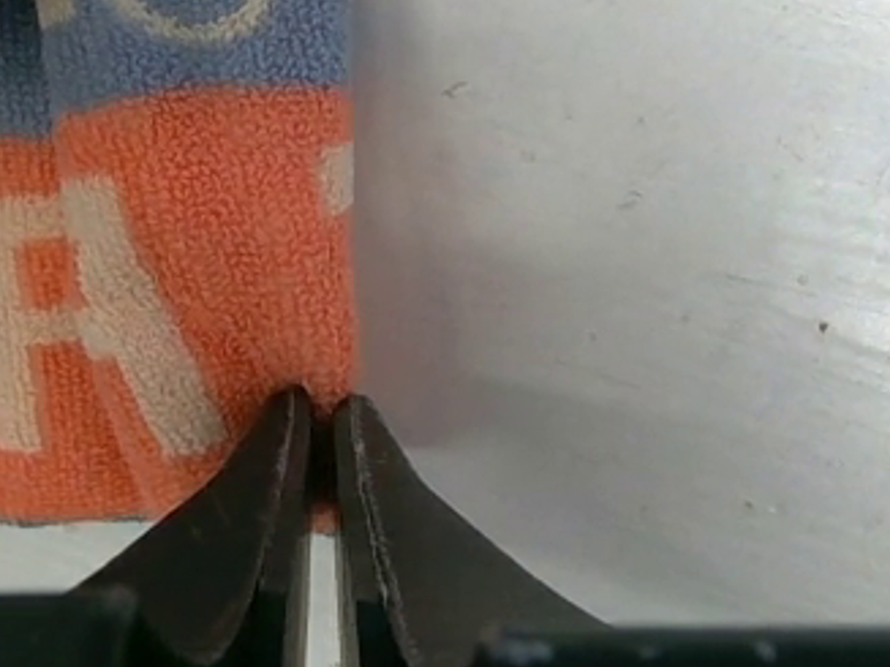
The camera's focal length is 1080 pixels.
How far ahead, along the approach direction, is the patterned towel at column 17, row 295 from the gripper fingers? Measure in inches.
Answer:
Roughly 1.0 in ahead of the tips.
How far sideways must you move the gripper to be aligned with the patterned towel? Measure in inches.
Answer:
Approximately 1.9 in left.
